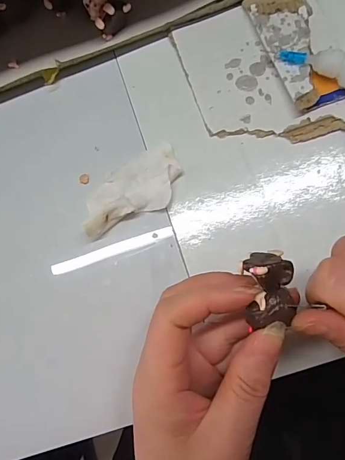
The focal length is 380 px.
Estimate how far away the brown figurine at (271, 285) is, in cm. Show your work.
Opposite edges: (264, 252), (264, 328)
Physical size ≈ 3.7 cm
Size in the image = 328 − 252 = 76 px
Depth = focal length × physical size / size in the image = 380 × 3.7 / 76 = 18.5 cm
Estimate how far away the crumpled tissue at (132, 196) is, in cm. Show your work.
Opposite edges: (88, 211), (181, 167)
Physical size ≈ 7.0 cm
Size in the image = √((181 − 88)² + (211 − 167)²) = 103 px
Depth = focal length × physical size / size in the image = 380 × 7.0 / 103 = 25.8 cm
